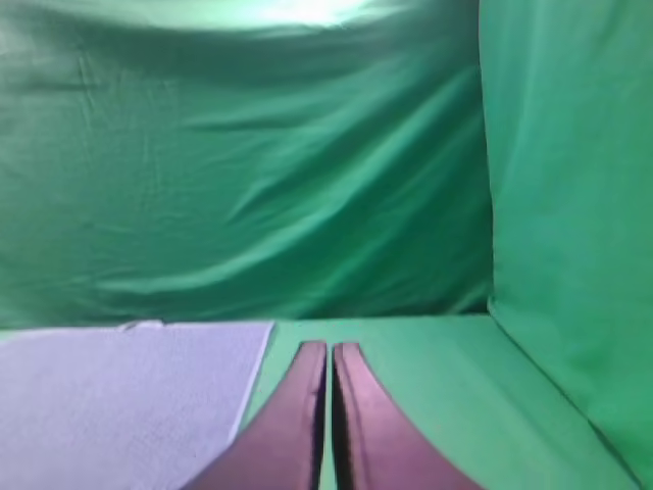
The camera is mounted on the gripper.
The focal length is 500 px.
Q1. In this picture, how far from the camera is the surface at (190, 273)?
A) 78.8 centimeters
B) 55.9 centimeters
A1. A) 78.8 centimeters

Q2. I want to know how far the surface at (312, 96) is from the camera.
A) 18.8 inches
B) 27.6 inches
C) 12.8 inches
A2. B) 27.6 inches

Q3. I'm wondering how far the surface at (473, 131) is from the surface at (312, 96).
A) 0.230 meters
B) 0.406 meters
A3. A) 0.230 meters

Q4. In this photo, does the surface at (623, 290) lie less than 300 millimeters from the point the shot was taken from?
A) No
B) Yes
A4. A) No

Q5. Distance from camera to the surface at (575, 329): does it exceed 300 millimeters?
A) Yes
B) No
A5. A) Yes

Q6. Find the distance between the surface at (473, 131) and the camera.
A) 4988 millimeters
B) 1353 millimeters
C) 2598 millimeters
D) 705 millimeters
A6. D) 705 millimeters

